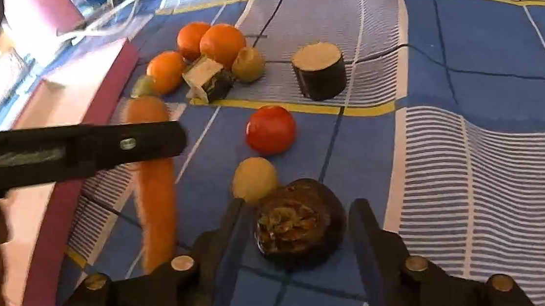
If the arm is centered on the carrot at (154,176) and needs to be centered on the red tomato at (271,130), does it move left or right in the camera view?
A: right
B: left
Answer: A
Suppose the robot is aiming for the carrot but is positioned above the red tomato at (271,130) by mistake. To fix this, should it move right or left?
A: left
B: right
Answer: A
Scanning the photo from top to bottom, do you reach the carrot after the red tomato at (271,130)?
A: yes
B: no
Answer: A
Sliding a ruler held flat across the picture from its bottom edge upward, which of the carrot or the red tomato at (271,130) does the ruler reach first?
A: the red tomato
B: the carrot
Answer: B
